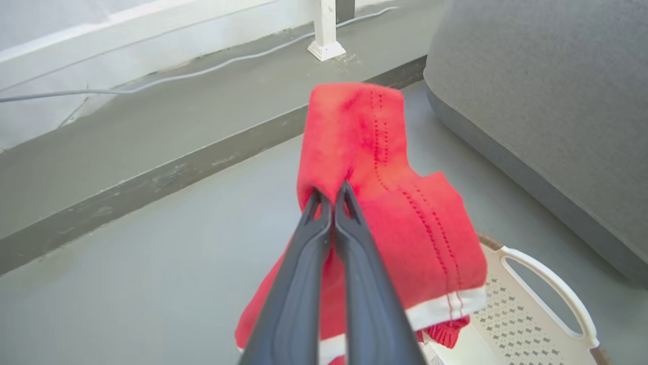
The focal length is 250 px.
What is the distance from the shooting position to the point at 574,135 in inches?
11.56

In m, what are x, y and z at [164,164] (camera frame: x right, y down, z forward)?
(-0.281, -0.016, 0.433)

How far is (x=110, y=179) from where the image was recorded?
1.372ft

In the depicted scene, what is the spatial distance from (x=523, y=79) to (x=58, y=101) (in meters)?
0.888

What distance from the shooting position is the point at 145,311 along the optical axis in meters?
0.363

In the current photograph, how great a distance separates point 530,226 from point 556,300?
0.395 ft

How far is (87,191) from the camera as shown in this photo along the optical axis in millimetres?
405

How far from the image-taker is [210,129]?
0.481m

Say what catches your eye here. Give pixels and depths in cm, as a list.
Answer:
- raised grey ledge (152,167): 42.9 cm

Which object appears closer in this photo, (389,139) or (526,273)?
(389,139)

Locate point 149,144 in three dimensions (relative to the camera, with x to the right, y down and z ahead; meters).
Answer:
(-0.333, -0.056, 0.465)

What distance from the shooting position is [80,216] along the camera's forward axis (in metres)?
0.409

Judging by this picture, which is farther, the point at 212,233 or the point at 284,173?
the point at 284,173

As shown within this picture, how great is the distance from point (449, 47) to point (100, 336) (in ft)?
2.307

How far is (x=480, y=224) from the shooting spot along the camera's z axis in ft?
1.393

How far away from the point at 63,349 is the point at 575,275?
31.38 inches

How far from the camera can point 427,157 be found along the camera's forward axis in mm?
513

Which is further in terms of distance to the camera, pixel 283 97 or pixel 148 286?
pixel 283 97
